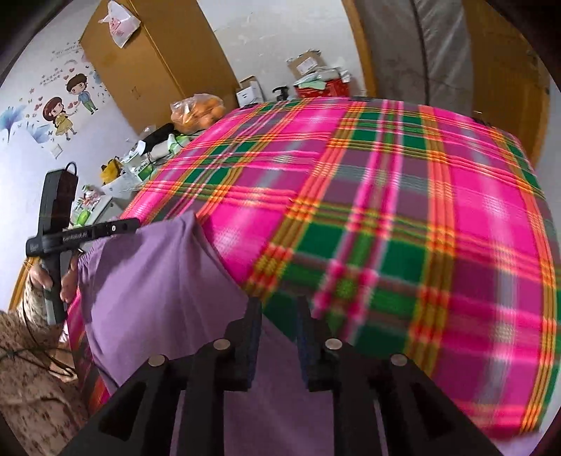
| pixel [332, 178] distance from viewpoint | 9 in |
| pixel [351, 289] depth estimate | 6 in |
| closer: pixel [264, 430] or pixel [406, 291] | pixel [264, 430] |
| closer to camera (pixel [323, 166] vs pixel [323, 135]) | pixel [323, 166] |
